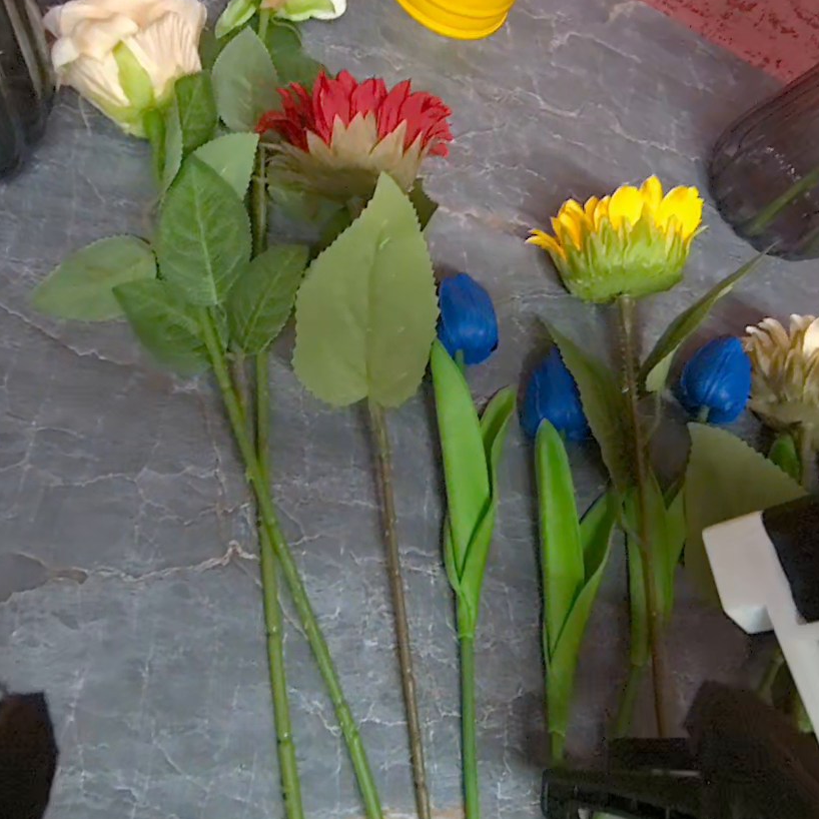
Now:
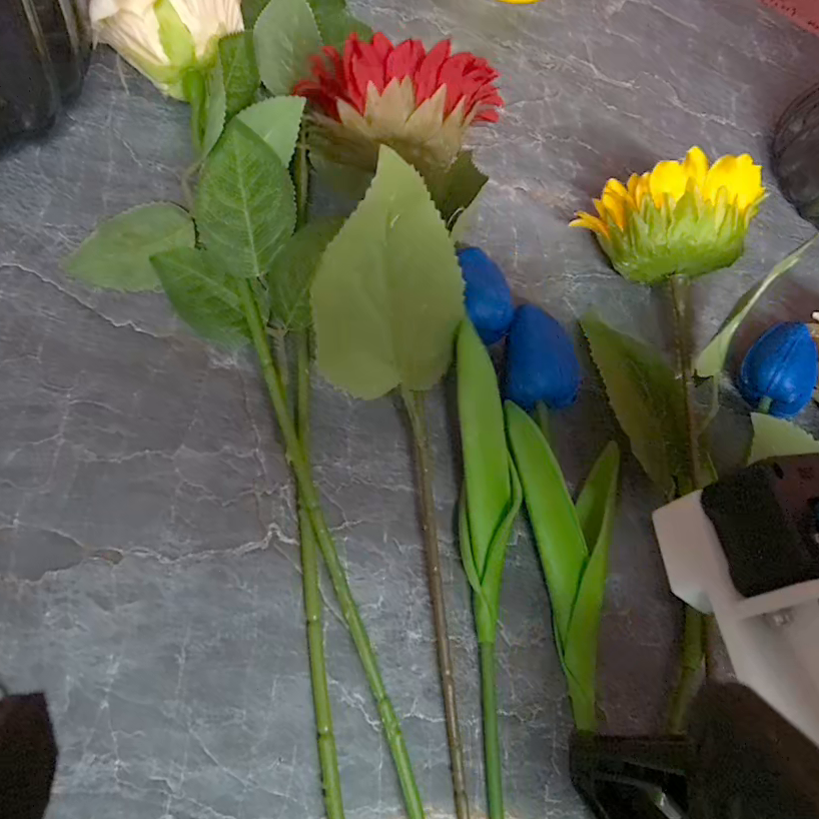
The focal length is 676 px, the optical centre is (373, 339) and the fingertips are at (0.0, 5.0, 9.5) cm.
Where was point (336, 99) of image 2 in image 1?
[306, 131]
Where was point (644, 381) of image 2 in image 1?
[604, 397]
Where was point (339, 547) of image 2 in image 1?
[297, 560]
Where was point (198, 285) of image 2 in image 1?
[160, 314]
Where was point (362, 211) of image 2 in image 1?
[348, 237]
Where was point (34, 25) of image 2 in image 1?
out of view
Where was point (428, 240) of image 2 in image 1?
[411, 264]
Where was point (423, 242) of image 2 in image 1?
[406, 266]
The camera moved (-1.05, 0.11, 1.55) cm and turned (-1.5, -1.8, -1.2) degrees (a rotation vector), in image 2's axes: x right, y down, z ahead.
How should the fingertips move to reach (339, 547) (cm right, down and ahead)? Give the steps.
Match in image 1: (297, 560)
Lens distortion: small
Without the rotation = (297, 560) rotated by (1.5, 1.8, 1.2) degrees = (315, 539)
Parallax in x = 315 - 339 = -24 px
Pixels from centre = 315 - 373 = -58 px
Depth = (focal length × move right - pixels from centre × move ahead) / parallax = (676 × (-1.05) - (-58) × 1.55) / (-24) = (-709.8 - (-89.9)) / (-24) = -619.9 / (-24) = 25.8 cm
Right of the camera ≈ -1.3 cm
Down from the camera ≈ 7.4 cm
From the fingertips = (right, down, depth) - fingertips = (-1.3, 7.4, 25.8) - (0.0, 5.0, 9.5) = (-1.3, 2.4, 16.3) cm
If I closed now, would that point be between the fingertips? no
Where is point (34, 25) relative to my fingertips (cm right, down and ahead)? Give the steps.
Match in image 1: out of view, so can't triangulate
Depth ≈ 24.2 cm
Right of the camera ≈ -12.2 cm
Down from the camera ≈ -10.6 cm
From the fingertips = (right, down, depth) - fingertips = (-12.2, -10.6, 24.2) - (0.0, 5.0, 9.5) = (-12.2, -15.6, 14.7) cm
If I closed now, would that point be between the fingertips? no
